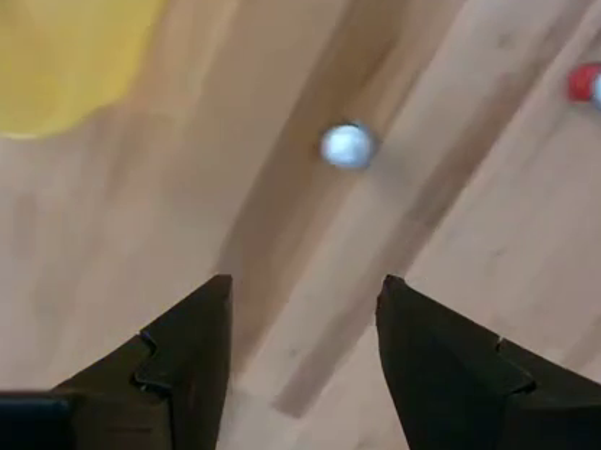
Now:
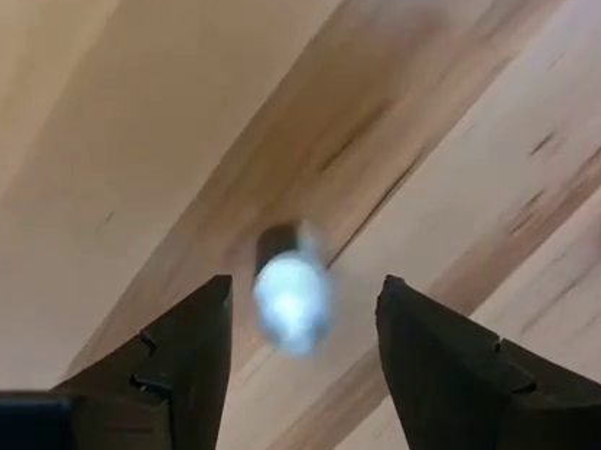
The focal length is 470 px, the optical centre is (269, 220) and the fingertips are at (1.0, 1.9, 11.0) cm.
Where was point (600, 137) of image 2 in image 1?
[546, 27]
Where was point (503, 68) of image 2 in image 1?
[466, 1]
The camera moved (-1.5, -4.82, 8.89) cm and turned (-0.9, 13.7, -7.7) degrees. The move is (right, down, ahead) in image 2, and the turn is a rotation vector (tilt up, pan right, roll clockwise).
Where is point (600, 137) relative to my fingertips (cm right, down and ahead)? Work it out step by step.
Same point in image 1: (546, 27)
Lens distortion: small
Without the rotation = (546, 27) rotated by (0.9, -13.7, 7.7) degrees = (433, 67)
Shift in x = 433 - 600 = -167 px
Pixels from centre = 433 - 269 = 164 px
Depth = (focal length * move right - pixels from centre * move ahead) / shift = (470 * (-1.5) - 164 * 8.89) / (-167) = (-705 - 1457.96) / (-167) = -2162.96 / (-167) = 13.0 cm
Right of the camera = (x - centre x) * depth / focal length = (600 - 269) * 13.0 / 470 = 9.2 cm
Down from the camera = (y - centre y) * depth / focal length = (137 - 220) * 13.0 / 470 = -2.3 cm
Offset = (right, down, depth) - fingertips = (9.2, -2.3, 13.0) - (1.0, 1.9, 11.0) = (8.2, -4.2, 2.0) cm
Between the fingers? no
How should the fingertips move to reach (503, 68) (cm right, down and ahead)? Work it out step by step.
Same point in image 1: (466, 1)
Lens distortion: small
Without the rotation = (466, 1) rotated by (0.9, -13.7, 7.7) degrees = (370, 28)
Shift in x = 370 - 503 = -133 px
Pixels from centre = 370 - 269 = 101 px
Depth = (focal length * move right - pixels from centre * move ahead) / shift = (470 * (-1.5) - 101 * 8.89) / (-133) = (-705 - 897.89) / (-133) = -1602.89 / (-133) = 12.1 cm
Right of the camera = (x - centre x) * depth / focal length = (503 - 269) * 12.1 / 470 = 6.0 cm
Down from the camera = (y - centre y) * depth / focal length = (68 - 220) * 12.1 / 470 = -3.9 cm
Offset = (right, down, depth) - fingertips = (6.0, -3.9, 12.1) - (1.0, 1.9, 11.0) = (5.0, -5.8, 1.1) cm
Between the fingers? no
